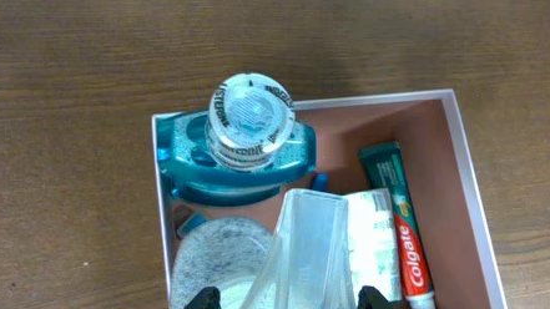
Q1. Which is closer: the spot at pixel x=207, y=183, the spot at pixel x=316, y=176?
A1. The spot at pixel x=207, y=183.

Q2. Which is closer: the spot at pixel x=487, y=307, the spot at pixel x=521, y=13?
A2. The spot at pixel x=487, y=307.

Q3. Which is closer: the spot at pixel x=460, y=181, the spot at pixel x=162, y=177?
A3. The spot at pixel x=162, y=177.

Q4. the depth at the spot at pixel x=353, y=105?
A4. 25.5 cm.

